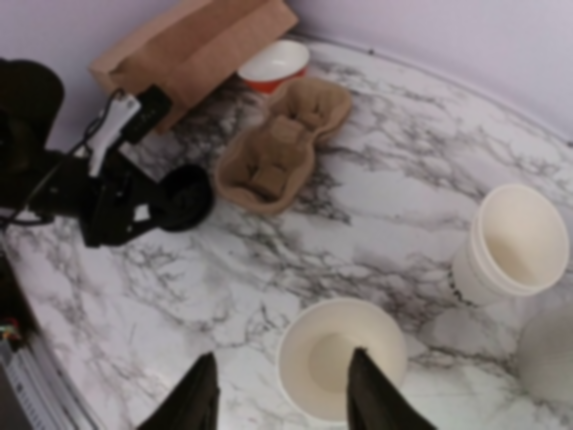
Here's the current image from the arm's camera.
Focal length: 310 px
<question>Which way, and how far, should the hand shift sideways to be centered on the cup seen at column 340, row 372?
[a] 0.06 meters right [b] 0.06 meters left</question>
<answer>[a]</answer>
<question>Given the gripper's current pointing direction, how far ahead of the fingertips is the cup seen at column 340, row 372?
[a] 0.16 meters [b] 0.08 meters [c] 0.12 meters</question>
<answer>[c]</answer>
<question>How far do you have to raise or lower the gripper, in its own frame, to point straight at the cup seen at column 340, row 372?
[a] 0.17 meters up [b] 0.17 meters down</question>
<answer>[b]</answer>
